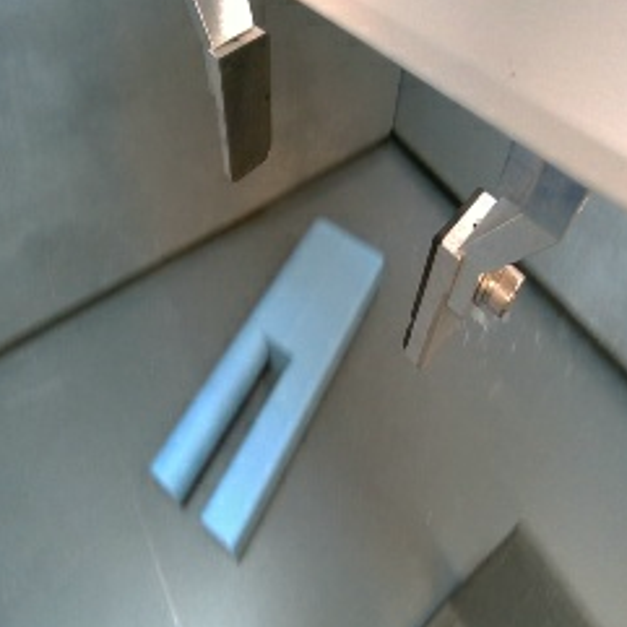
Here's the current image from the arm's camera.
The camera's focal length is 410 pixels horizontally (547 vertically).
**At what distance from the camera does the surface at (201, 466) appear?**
0.198 m

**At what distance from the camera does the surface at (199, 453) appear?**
0.192 m

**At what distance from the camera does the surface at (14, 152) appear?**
0.216 m

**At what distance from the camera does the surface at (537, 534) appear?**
0.199 m

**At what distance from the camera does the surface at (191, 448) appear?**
0.191 m

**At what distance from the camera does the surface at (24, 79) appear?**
0.215 m

